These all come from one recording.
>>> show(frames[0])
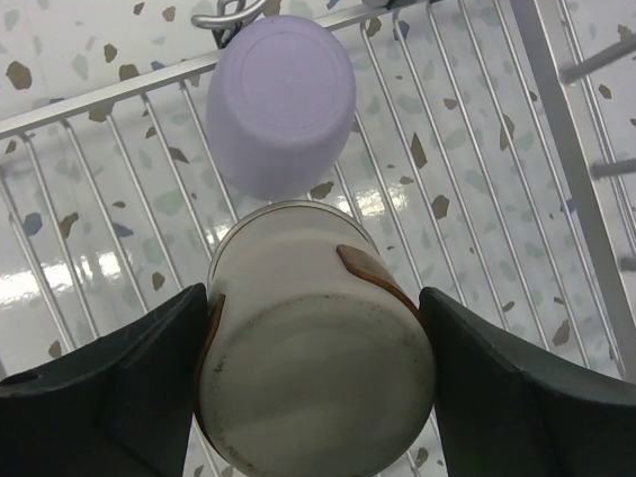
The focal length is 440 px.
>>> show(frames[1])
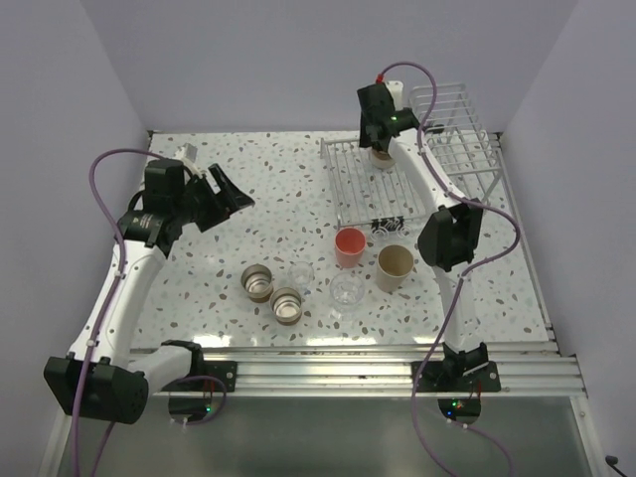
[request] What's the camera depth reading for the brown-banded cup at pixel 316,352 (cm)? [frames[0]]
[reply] It's roughly 11.0 cm from the lens.
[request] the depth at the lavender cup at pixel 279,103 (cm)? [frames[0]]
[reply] 17.0 cm from the camera.
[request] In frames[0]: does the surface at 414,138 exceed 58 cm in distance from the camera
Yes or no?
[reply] no
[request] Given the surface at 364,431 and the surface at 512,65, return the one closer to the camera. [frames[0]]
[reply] The closer one is the surface at 364,431.
